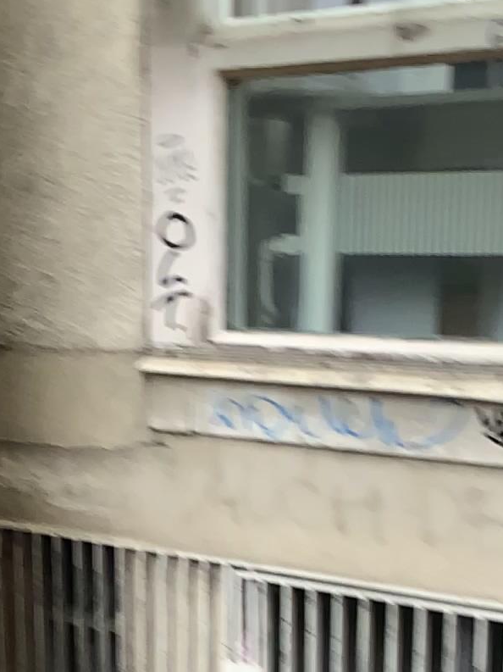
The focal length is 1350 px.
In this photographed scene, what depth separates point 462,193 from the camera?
98.0 inches

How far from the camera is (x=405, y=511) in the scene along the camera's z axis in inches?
89.7

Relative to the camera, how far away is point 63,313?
2621mm

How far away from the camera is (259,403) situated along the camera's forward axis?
240 centimetres

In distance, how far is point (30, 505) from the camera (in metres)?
2.70

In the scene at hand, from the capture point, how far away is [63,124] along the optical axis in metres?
2.58

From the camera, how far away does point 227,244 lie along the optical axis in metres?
2.43

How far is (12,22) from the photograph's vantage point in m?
2.61

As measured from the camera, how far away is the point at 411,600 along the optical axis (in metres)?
2.32
